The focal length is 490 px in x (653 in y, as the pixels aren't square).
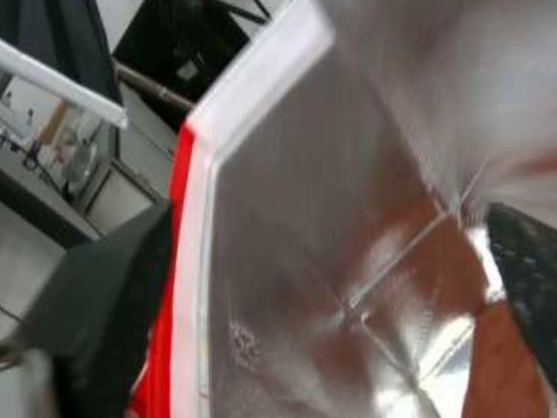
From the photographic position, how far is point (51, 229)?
4.034 ft

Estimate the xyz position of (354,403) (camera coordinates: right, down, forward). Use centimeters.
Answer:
(5.1, 9.9, 32.5)

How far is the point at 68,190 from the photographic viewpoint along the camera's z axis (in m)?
1.685

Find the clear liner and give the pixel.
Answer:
[348,265]

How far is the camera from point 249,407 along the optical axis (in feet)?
0.806

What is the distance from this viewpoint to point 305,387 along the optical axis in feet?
0.954

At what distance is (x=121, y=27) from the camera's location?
2521 millimetres

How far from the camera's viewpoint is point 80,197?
1.694 metres

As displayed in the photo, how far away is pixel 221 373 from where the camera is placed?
0.239m

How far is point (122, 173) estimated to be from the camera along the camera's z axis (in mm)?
1763
